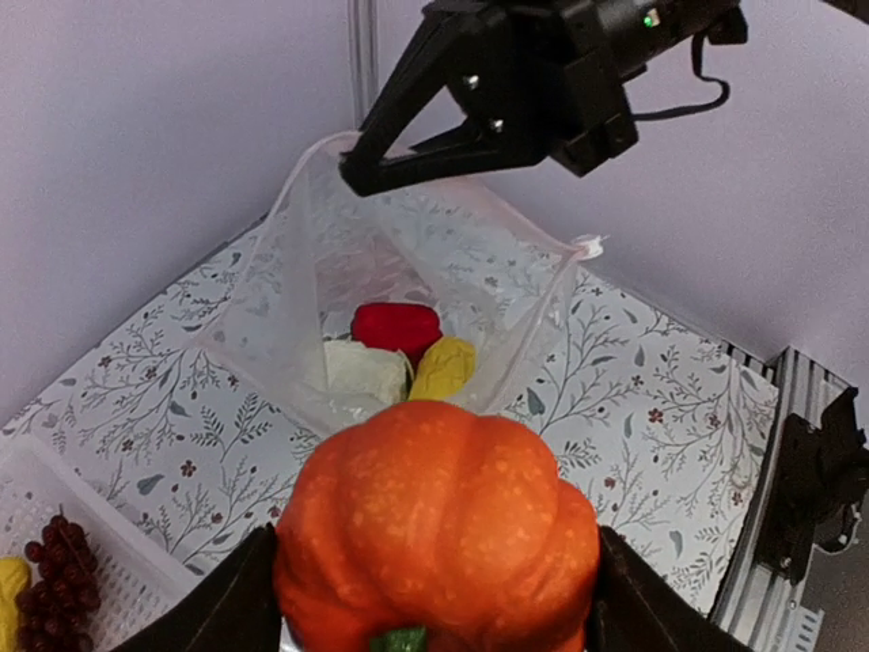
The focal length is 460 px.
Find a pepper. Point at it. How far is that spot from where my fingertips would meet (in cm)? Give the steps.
Where the fingertips would meet: pixel (431, 554), depth ≈ 9.4 cm
Pepper: pixel (390, 326), depth ≈ 42.2 cm
Forward = object depth - fingertip depth = 42.2 - 9.4 = 32.8 cm
Right of the fingertips ≈ -3.7 cm
Down from the fingertips ≈ -4.6 cm
Straight-line distance = √(forward² + right² + down²) = √(32.8² + (-3.7)² + (-4.6)²) = 33.3 cm
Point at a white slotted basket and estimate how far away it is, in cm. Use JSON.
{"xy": [143, 583], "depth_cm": 31.2}
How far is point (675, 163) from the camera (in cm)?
47.5
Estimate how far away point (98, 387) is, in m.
0.436
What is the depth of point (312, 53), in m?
0.569
